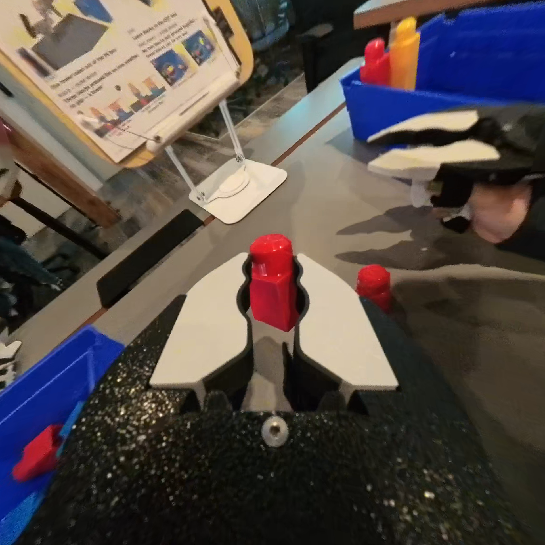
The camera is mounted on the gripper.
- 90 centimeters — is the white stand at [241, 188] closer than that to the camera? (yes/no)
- yes
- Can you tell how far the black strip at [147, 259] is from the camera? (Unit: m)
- roughly 0.478 meters
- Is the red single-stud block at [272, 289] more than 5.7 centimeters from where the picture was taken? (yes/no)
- yes
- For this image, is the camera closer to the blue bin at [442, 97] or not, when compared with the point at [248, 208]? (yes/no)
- yes
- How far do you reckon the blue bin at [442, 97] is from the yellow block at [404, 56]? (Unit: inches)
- roughly 6.6 inches
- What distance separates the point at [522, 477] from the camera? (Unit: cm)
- roughly 15.8 centimeters
